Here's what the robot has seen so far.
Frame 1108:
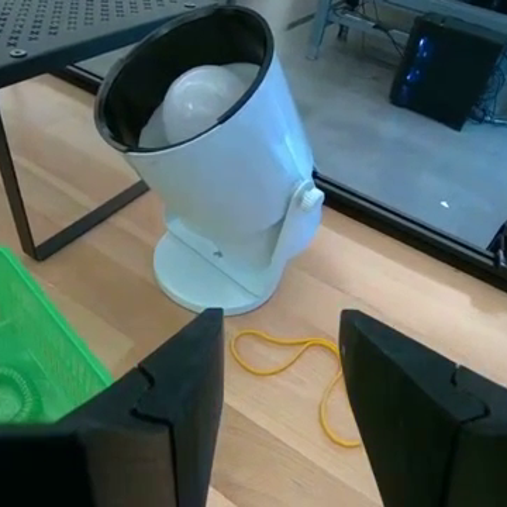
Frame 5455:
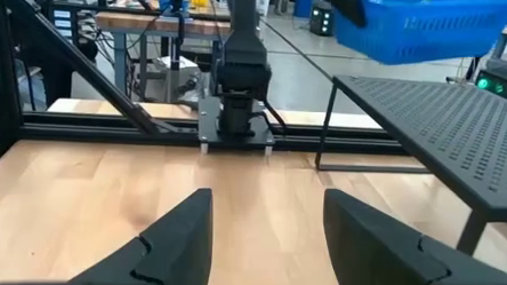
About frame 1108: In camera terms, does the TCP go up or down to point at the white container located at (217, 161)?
Up.
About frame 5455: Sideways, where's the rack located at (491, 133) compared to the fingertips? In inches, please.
Right 9.9 inches.
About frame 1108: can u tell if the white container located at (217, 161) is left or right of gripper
Left.
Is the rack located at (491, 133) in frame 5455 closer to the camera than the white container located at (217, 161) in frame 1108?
Nope.
